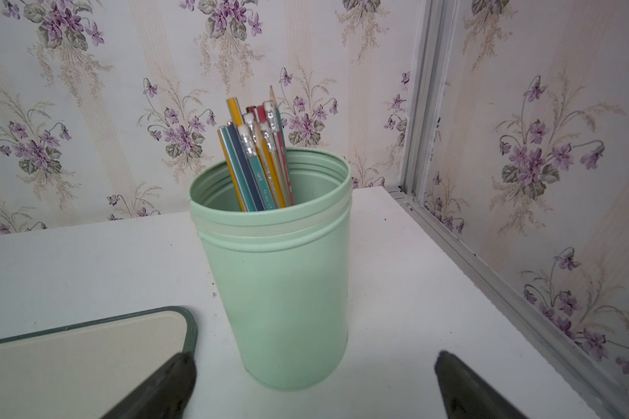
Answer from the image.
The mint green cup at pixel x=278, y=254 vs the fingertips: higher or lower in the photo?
In the photo, the mint green cup at pixel x=278, y=254 appears higher than the fingertips.
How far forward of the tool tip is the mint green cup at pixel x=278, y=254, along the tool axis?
About 5.4 cm along the axis.
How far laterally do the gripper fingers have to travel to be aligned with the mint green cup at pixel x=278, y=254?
1.6 cm to the left, roughly.
